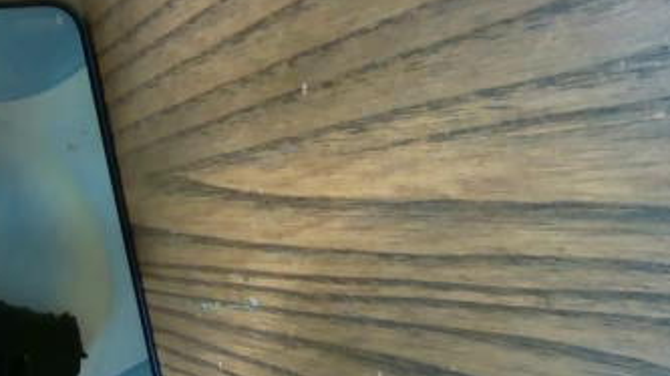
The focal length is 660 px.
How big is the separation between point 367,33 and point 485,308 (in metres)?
0.049

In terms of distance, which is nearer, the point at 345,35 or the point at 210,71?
the point at 345,35

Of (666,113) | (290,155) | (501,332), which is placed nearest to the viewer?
(666,113)

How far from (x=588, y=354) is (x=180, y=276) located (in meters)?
0.107

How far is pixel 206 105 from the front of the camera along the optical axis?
145 millimetres

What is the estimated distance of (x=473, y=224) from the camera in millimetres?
106

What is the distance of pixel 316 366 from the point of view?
0.459 ft

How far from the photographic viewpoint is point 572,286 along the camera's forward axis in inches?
3.81

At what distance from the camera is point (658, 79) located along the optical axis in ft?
0.275

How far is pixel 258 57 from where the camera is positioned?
131mm

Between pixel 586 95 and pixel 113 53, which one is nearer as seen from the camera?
pixel 586 95

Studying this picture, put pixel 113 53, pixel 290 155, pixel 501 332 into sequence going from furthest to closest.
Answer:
pixel 113 53 > pixel 290 155 > pixel 501 332

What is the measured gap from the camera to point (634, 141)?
87mm

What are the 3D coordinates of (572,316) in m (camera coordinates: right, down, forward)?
(0.035, 0.019, 0.098)

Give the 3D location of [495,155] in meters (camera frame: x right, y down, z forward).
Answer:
(0.024, -0.005, 0.101)

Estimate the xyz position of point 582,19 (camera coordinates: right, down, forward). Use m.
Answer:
(0.032, -0.021, 0.088)

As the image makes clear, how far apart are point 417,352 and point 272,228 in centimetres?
4.1

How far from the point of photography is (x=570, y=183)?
0.308 feet

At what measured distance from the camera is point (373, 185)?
11.8cm

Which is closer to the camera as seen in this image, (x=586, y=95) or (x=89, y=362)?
(x=586, y=95)

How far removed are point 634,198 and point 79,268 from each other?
135 mm

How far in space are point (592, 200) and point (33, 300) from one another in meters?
0.132

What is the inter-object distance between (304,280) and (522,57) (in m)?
0.064
